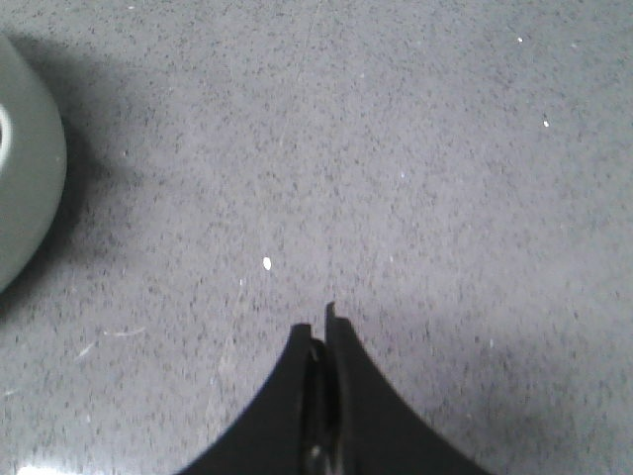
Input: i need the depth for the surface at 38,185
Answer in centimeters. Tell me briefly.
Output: From where the picture was taken, the surface at 38,185 is about 28.6 centimeters away.
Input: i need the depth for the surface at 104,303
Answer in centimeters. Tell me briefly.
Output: From where the picture was taken, the surface at 104,303 is about 31.4 centimeters away.
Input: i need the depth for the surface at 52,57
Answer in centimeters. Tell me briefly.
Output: From where the picture was taken, the surface at 52,57 is about 39.6 centimeters away.
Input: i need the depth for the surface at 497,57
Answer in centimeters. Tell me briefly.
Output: From where the picture was taken, the surface at 497,57 is about 40.3 centimeters away.
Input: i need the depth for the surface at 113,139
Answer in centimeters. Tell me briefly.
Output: From where the picture was taken, the surface at 113,139 is about 36.5 centimeters away.
